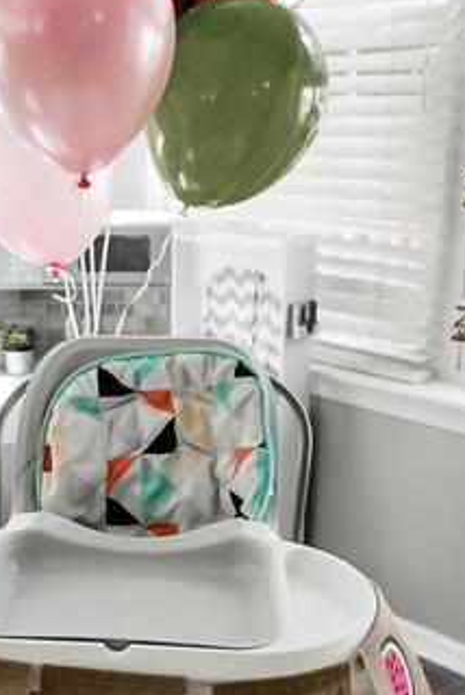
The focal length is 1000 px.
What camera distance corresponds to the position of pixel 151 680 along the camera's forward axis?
109 centimetres

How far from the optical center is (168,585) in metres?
1.39

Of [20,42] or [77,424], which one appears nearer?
[20,42]

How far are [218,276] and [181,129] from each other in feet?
4.39

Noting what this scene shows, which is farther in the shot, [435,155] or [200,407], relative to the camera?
[435,155]

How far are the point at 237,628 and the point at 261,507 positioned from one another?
373 mm

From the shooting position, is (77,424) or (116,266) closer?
(77,424)

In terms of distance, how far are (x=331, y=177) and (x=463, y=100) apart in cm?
43

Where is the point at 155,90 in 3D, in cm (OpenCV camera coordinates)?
(-10, -33, 134)

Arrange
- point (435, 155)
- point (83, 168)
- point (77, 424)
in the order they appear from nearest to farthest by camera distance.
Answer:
point (83, 168)
point (77, 424)
point (435, 155)

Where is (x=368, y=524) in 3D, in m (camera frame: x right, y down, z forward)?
(0.38, 0.51, 2.88)

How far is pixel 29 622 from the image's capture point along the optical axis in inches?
49.5

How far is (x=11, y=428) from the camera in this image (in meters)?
2.99

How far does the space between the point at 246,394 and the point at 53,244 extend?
1.52 ft

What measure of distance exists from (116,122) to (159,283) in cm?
168

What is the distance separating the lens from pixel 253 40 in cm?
147

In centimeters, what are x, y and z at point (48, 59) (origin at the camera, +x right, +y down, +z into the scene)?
(-22, -35, 124)

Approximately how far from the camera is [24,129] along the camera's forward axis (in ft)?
4.31

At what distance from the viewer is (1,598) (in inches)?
50.7

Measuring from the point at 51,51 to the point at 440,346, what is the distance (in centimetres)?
177

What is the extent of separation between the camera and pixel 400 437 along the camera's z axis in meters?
2.77

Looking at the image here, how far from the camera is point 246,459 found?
64.3 inches

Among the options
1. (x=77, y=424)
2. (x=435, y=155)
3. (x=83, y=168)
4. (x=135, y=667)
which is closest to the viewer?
(x=135, y=667)
